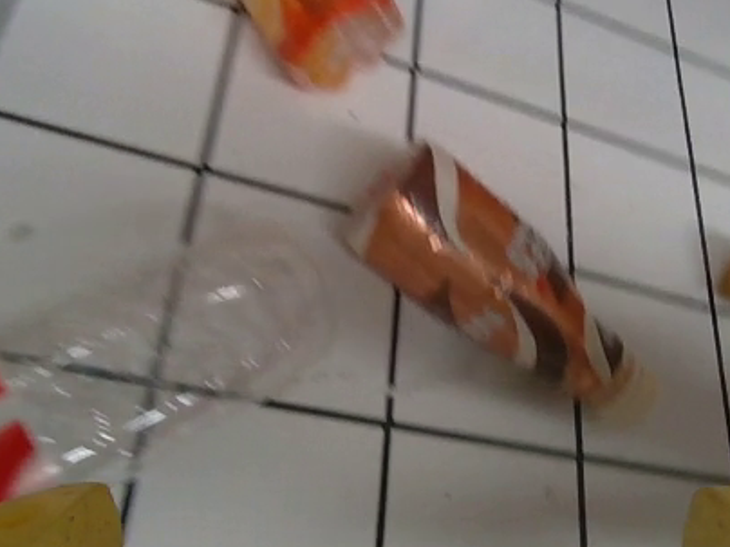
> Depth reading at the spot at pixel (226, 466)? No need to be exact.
Estimated at 28 cm.
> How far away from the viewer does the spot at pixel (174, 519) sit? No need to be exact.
About 27 cm from the camera.
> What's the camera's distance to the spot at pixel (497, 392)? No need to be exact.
Looks like 34 cm.
